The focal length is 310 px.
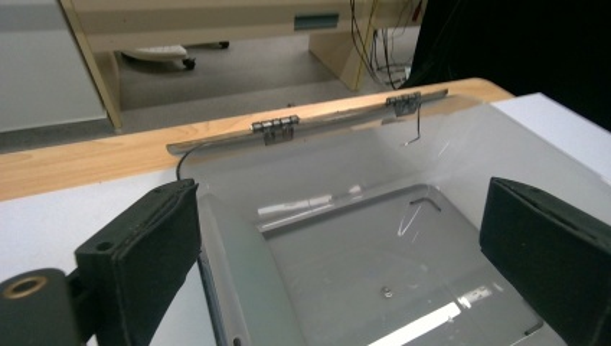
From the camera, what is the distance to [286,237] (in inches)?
9.85

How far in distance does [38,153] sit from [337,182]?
315 millimetres

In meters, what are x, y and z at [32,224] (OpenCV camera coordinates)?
(-0.212, 0.040, 0.241)

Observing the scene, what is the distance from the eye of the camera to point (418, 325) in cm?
20.9

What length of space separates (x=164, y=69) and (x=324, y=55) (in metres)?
0.888

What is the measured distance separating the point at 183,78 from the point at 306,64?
2.274ft

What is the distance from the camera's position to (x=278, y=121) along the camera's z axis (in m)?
0.194

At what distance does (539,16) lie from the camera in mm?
1069

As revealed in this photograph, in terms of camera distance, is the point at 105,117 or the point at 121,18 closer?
the point at 121,18

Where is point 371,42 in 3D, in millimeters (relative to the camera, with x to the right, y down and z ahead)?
(314, -631, 1506)

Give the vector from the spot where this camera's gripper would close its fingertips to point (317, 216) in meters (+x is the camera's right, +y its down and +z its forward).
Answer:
(0.000, 0.030, 0.154)

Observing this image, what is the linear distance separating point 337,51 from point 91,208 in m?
1.616

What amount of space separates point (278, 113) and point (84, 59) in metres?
1.048

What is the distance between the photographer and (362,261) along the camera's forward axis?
0.241 metres

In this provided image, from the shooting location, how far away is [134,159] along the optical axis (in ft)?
1.080

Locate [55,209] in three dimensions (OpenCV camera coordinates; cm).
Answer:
(-20.4, 3.0, 25.2)

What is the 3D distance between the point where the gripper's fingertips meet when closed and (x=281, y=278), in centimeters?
13.1

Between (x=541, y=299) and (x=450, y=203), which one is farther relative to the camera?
(x=450, y=203)

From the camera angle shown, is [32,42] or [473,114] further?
[32,42]

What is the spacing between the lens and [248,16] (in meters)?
1.220

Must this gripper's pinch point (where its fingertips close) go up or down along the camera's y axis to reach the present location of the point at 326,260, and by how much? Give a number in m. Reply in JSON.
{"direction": "down", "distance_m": 0.059}

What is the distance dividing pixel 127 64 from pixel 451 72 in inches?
64.79

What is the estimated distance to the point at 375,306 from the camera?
0.709ft

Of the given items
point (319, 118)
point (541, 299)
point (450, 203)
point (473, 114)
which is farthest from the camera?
point (450, 203)

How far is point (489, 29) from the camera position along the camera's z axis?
48.94 inches

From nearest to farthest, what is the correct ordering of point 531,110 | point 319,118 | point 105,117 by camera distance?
point 319,118, point 531,110, point 105,117

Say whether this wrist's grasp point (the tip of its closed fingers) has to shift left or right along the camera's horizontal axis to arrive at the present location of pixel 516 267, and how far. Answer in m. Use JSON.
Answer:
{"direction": "right", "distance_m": 0.046}
